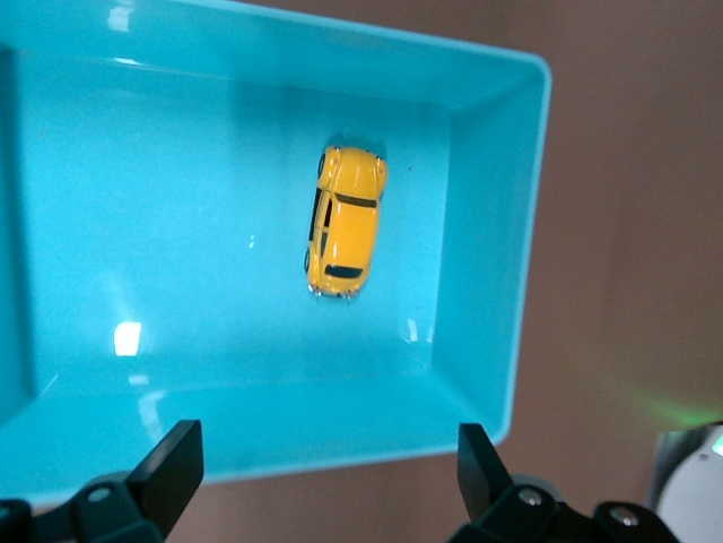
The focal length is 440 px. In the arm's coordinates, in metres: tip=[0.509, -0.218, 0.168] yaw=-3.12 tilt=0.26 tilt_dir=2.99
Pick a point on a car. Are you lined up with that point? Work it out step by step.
Car: at (353, 174)
Going straight down, the gripper lands at: (288, 316)
Gap right in the picture ≈ 0.044 m
Gap up in the picture ≈ 0.104 m
Picture right, in the arm's axes = (cos(yaw), sin(yaw)) = (cos(-3.12), sin(-3.12)) = (-1.000, -0.022)
Picture up, in the arm's axes = (-sin(yaw), cos(yaw)) = (0.022, -1.000)
Move = gap right × picture right + gap up × picture up = 0.044 × (-1.000, -0.022) + 0.104 × (0.022, -1.000) = (-0.042, -0.105) m
Target = tip + move = (0.509, -0.218) + (-0.042, -0.105) = (0.467, -0.323) m
Length of the move = √((-0.042)² + (-0.105)²) = 0.113 m
Lined up (within 0.02 m)? 0.113 ≥ 0.02, so no
